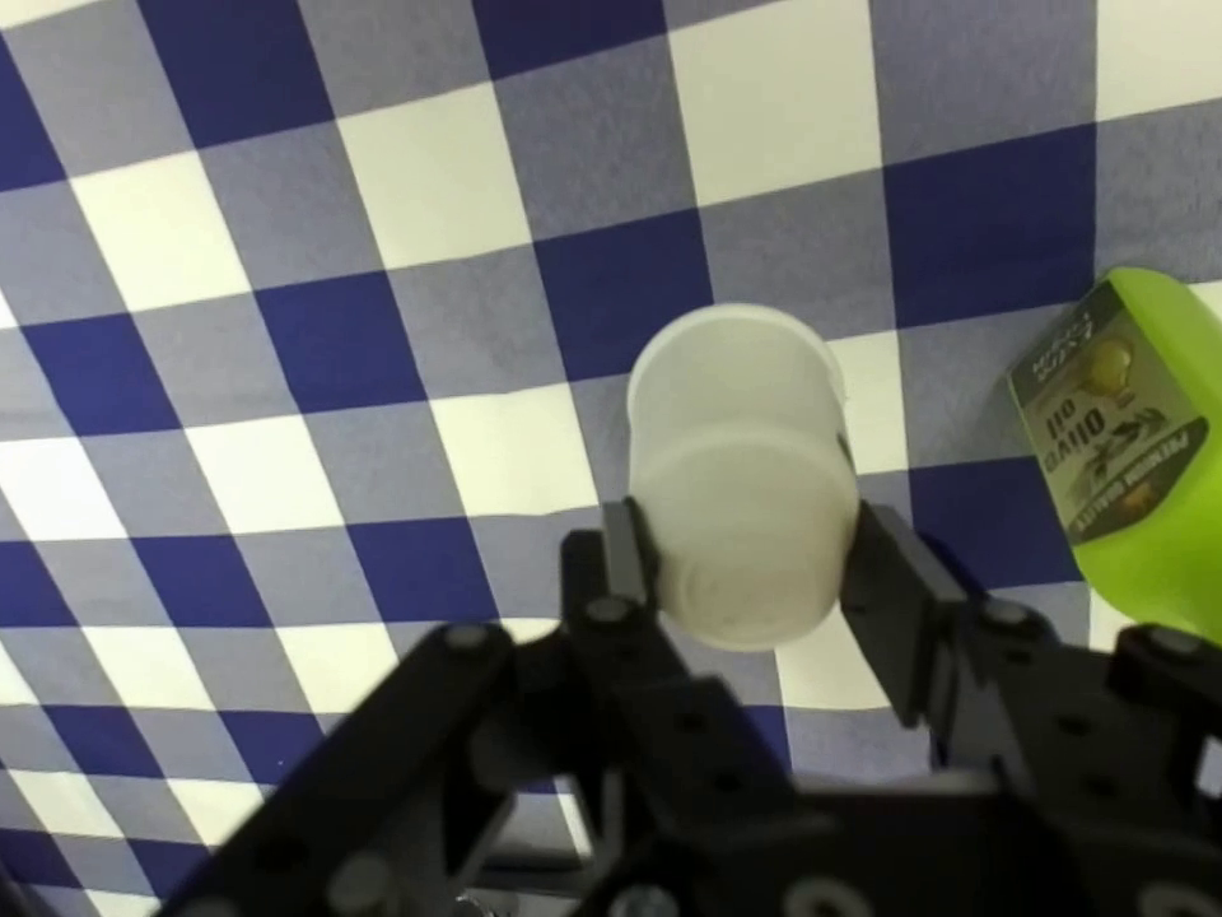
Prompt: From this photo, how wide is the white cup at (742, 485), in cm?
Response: about 3.7 cm

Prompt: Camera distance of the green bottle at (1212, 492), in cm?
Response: about 14.6 cm

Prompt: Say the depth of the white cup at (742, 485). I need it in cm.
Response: about 14.8 cm

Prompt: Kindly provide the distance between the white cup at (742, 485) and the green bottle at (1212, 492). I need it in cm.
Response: about 7.3 cm

